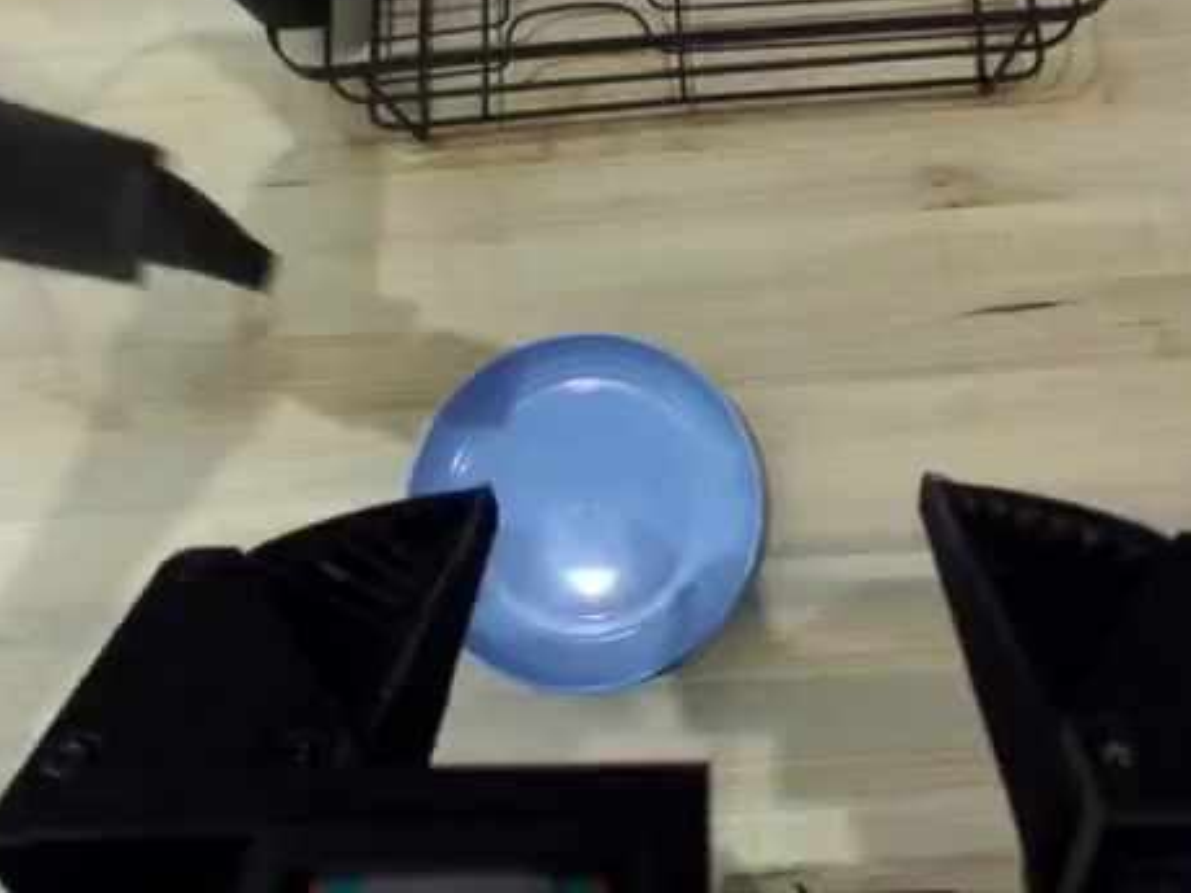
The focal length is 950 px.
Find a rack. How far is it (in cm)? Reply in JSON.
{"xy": [507, 37], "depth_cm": 54.9}
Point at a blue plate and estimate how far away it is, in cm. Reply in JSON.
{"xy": [605, 440], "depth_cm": 49.5}
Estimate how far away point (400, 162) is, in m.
0.537
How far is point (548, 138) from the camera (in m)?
0.535
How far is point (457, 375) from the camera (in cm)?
50.9
